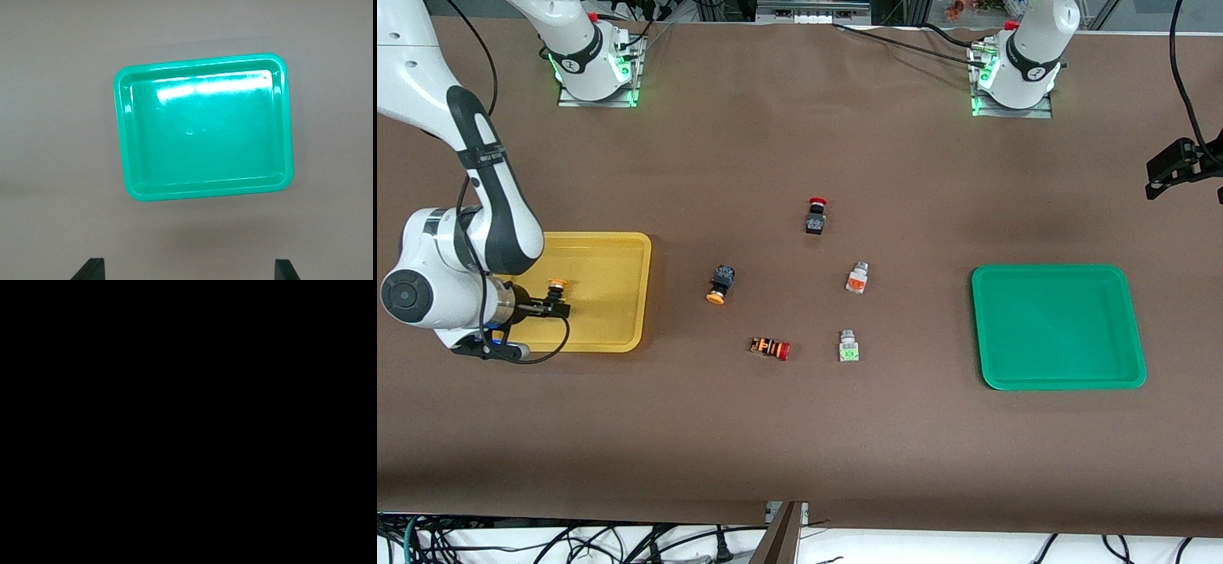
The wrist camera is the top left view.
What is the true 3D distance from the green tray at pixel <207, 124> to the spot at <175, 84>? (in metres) 0.101 metres
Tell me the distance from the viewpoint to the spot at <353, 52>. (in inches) 21.4 inches
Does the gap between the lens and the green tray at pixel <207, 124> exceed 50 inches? no
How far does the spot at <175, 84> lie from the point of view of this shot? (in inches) 23.1 inches
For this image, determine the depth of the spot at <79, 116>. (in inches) 24.1 inches
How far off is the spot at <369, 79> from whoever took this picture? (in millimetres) 541 millimetres
